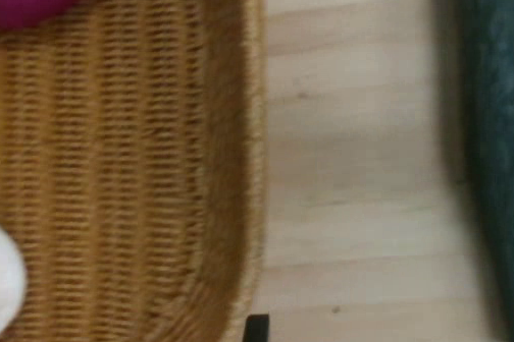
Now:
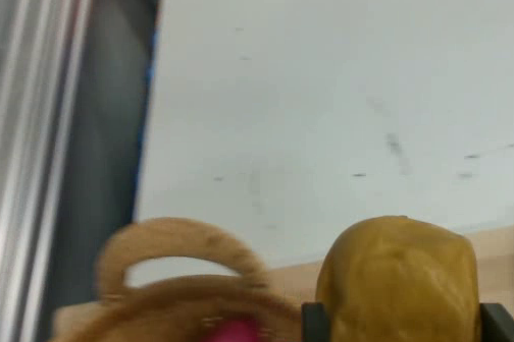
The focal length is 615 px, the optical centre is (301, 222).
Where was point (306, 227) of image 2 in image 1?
out of view
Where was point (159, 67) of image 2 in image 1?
out of view
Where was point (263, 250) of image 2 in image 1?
out of view
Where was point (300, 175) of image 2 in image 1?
out of view
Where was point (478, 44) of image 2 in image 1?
out of view
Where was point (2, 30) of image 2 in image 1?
out of view
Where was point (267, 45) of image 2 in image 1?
out of view
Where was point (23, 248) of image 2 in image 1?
out of view
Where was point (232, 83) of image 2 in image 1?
out of view
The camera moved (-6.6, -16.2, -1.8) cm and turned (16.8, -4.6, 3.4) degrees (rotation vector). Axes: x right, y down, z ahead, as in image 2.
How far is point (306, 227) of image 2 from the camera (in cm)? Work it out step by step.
Same point in image 1: out of view, so can't triangulate
Depth ~ 47.8 cm
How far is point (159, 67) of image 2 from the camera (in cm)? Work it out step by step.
Same point in image 1: out of view, so can't triangulate
Depth ~ 58.0 cm
